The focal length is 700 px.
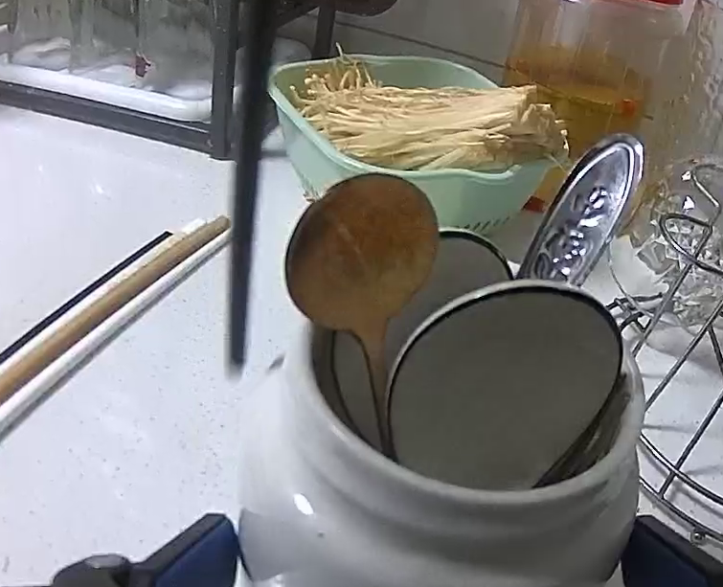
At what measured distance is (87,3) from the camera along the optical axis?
458mm

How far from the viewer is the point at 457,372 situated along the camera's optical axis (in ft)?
0.369

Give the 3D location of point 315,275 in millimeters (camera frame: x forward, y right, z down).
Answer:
(105, -7, -3)

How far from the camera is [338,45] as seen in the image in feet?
1.770

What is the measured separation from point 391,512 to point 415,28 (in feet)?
1.569

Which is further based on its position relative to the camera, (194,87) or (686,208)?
(194,87)

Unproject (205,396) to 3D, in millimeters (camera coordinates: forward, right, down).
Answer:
(279, -63, 41)

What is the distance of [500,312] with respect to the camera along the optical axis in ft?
0.358

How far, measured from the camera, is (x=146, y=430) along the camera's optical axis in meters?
0.262

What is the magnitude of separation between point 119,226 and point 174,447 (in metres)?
0.154

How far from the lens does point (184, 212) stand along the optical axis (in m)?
0.381

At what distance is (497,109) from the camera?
0.319 meters

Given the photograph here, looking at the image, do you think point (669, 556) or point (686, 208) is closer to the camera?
point (669, 556)

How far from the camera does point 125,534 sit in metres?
0.224

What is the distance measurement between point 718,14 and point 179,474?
1.179 feet

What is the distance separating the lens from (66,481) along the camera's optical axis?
0.780 ft

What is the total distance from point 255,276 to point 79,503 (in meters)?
0.147

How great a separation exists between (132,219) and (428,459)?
0.968 feet

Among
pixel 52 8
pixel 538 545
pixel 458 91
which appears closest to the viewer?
pixel 538 545

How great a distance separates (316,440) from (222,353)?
0.209 metres

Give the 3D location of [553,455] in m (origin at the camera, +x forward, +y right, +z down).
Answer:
(0.117, 0.033, 0.028)

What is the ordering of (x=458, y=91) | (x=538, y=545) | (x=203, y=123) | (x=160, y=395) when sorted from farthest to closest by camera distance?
1. (x=203, y=123)
2. (x=458, y=91)
3. (x=160, y=395)
4. (x=538, y=545)
